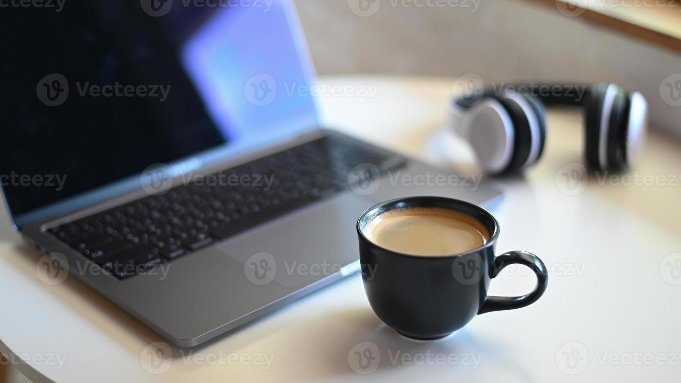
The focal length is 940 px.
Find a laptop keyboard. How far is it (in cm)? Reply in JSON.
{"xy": [214, 206], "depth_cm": 69.9}
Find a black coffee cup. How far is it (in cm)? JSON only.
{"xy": [438, 277], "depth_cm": 54.5}
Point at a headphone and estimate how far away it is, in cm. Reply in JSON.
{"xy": [525, 124], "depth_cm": 74.7}
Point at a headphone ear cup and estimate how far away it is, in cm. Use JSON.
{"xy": [595, 124], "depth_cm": 75.0}
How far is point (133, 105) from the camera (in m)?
0.727
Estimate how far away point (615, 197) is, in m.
0.734
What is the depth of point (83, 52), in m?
0.702
